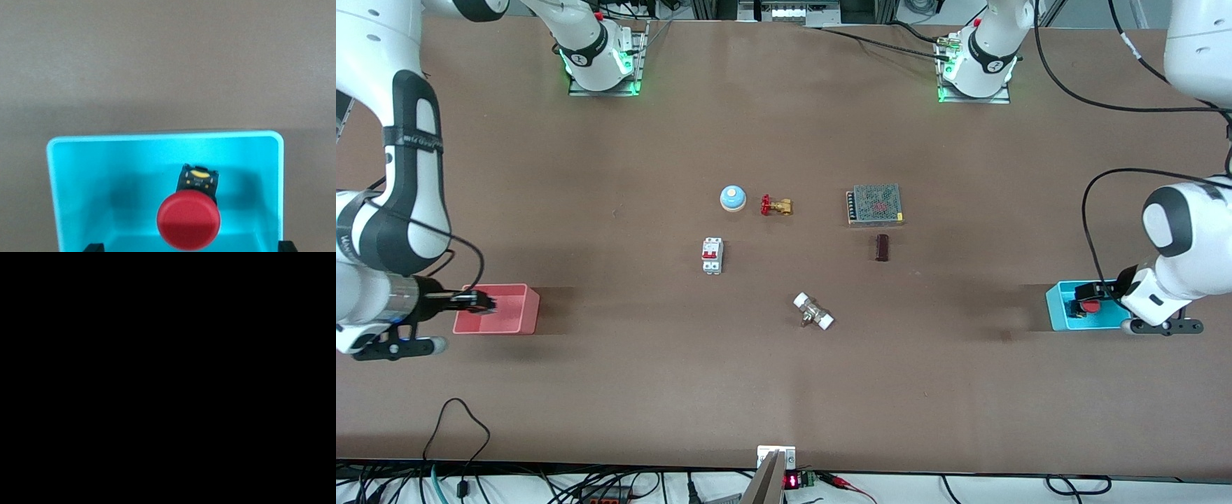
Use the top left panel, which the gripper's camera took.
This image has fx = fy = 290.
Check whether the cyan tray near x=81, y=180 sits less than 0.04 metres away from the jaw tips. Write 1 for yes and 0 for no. 0
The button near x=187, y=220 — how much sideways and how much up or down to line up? 0.004 metres left, 0.012 metres up
